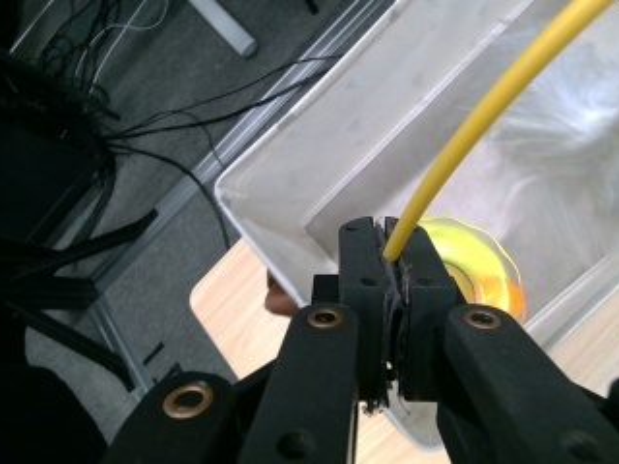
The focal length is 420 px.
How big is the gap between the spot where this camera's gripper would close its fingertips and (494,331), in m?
0.047

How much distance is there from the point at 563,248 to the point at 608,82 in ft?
0.631

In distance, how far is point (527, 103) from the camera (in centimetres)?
45.6

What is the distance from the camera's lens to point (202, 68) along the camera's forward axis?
153.6cm

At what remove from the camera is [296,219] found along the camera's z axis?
1.733 feet

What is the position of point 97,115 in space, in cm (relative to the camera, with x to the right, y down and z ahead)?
(-81.6, -45.3, 168.9)

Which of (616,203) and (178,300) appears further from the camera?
(178,300)

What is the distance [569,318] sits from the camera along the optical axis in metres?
0.415

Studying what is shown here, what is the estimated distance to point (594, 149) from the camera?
0.426 meters

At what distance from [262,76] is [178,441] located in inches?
58.40

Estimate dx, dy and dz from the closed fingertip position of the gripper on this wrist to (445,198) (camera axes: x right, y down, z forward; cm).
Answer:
(14.2, -4.7, 36.9)

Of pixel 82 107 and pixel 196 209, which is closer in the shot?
pixel 196 209

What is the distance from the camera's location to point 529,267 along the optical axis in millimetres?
434

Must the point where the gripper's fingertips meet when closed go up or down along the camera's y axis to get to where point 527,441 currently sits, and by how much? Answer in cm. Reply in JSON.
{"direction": "down", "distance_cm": 1.7}

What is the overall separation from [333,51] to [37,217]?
1.168 m

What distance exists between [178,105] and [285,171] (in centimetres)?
125.7

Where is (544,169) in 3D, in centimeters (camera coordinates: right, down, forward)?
(26.1, -7.0, 44.5)

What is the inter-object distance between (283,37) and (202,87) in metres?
0.339

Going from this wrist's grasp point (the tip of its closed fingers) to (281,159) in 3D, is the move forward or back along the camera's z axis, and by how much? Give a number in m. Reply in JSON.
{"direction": "forward", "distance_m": 0.307}

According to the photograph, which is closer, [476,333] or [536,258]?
[476,333]

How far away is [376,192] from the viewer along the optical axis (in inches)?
20.39

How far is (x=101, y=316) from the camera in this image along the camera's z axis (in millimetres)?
1501

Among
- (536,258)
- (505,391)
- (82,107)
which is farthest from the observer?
(82,107)

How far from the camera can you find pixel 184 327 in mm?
1365

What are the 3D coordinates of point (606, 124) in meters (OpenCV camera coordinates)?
(0.318, -0.115, 0.423)

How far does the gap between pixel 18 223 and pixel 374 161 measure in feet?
4.730

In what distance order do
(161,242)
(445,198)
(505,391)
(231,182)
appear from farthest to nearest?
(161,242) → (445,198) → (231,182) → (505,391)
